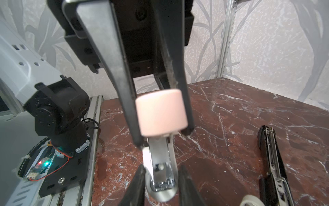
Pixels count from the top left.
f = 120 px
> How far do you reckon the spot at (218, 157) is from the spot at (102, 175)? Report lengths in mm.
I get 243 millimeters.
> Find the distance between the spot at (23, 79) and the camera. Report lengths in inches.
About 7.0 inches.
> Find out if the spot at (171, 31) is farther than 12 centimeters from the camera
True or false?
false
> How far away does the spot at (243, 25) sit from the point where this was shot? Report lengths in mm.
600 millimeters, roughly.
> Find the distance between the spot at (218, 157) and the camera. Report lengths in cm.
Looks like 25.1 centimeters.
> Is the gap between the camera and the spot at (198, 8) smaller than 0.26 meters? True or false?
false
